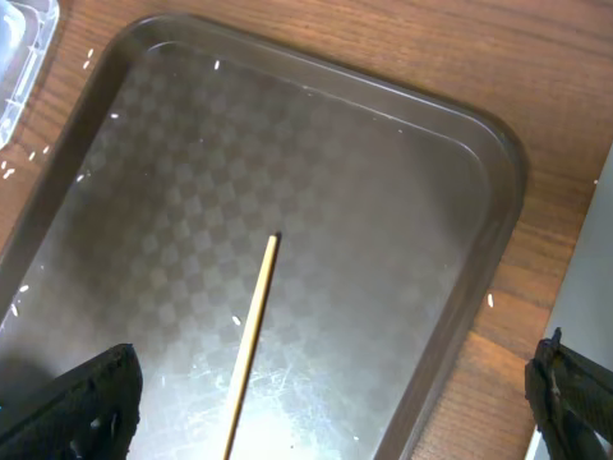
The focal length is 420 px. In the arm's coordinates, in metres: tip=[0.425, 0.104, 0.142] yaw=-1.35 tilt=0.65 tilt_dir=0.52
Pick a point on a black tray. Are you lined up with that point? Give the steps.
Black tray: at (233, 142)
Going straight down, the gripper lands at: (385, 337)
Gap right in the image ≈ -0.098 m
Gap up in the image ≈ 0.124 m
Image right, in the arm's axes = (cos(yaw), sin(yaw)) = (cos(-1.35), sin(-1.35)) = (0.219, -0.976)
Image up, in the arm's axes = (-sin(yaw), cos(yaw)) = (0.976, 0.219)
Move = gap right * image right + gap up * image up = -0.098 * (0.219, -0.976) + 0.124 * (0.976, 0.219) = (0.100, 0.123) m
Goal = tip + move = (0.425, 0.104) + (0.100, 0.123) = (0.525, 0.227) m
Distance to move = sqrt(0.100^2 + 0.123^2) = 0.159 m
Lined up (within 0.02 m)? 0.159 >= 0.02, so no
